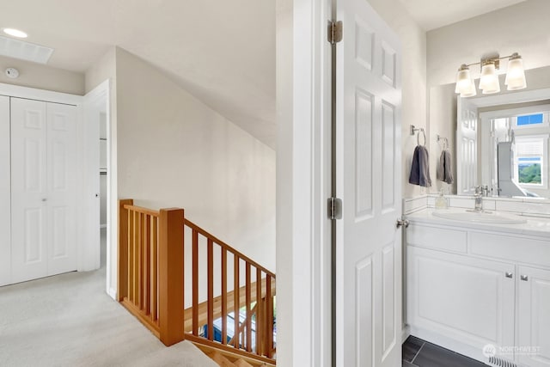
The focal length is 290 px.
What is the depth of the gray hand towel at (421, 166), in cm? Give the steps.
Edge pixels: (419, 144), (419, 186)
True span ~ 29.1 cm
Span in the image = 186 - 144 = 42 px
Distance from the camera = focal length * true span / span in the image = 290 * 29.1 / 42 = 200.9 cm
